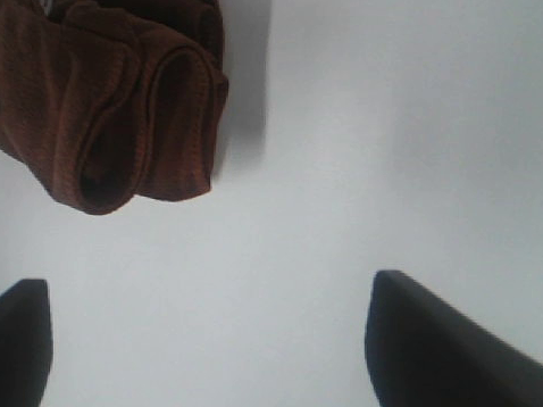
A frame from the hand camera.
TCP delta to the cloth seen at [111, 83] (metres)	left: 0.032, up: 0.027, forward: 0.104
